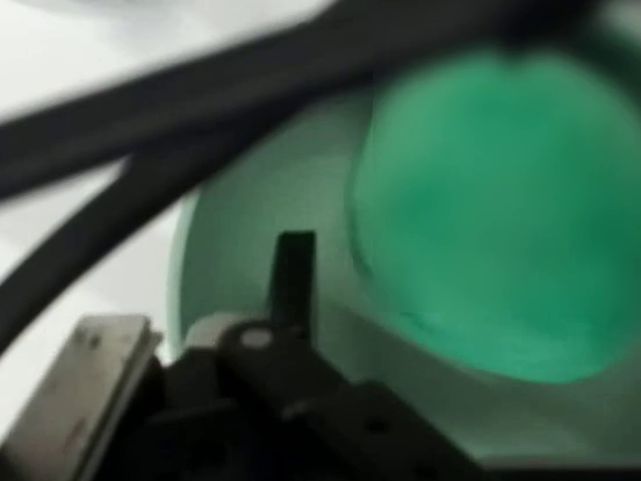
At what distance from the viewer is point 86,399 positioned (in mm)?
107

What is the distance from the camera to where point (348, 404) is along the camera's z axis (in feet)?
0.32

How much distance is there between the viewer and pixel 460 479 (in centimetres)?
8.4

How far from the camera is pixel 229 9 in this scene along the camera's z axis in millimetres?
240

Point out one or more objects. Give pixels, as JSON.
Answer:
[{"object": "green plushie", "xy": [525, 229]}]

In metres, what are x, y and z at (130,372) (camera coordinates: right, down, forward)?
(-0.025, 0.017, 0.113)

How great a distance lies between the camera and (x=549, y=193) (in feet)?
0.46

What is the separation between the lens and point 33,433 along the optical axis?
102 mm

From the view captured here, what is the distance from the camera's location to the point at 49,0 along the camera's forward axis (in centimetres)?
25.2

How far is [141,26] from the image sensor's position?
247mm
